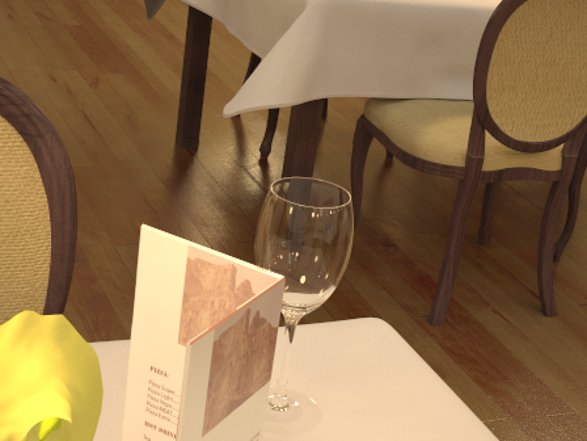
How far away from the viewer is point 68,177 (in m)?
1.43

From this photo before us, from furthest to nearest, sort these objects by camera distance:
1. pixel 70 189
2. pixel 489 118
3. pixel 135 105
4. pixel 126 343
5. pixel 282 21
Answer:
pixel 135 105 > pixel 282 21 > pixel 489 118 > pixel 70 189 > pixel 126 343

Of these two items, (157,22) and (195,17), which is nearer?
(195,17)

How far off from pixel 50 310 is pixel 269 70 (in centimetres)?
153

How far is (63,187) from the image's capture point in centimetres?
143

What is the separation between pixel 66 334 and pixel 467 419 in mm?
754

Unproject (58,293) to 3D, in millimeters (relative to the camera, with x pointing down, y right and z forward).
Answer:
(90, -291, 1459)

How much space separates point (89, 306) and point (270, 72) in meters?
0.73

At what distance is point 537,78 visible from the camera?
2.84 metres

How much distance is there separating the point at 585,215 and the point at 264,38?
1.39 metres

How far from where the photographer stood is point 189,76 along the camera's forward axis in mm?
3919

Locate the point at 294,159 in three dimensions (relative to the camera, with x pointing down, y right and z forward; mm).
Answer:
(-163, 3, 3131)

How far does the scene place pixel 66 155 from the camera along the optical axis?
4.73 ft

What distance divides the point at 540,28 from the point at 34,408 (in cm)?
242

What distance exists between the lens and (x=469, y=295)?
10.6ft

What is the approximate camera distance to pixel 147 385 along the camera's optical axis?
0.85 meters

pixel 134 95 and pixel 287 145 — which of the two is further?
pixel 134 95

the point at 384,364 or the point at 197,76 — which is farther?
the point at 197,76

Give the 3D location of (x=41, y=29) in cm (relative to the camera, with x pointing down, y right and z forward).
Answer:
(-83, -110, 517)

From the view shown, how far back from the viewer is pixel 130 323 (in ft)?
9.26

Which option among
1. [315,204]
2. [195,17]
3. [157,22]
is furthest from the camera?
[157,22]

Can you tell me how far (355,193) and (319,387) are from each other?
215 cm

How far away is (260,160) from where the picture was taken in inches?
158
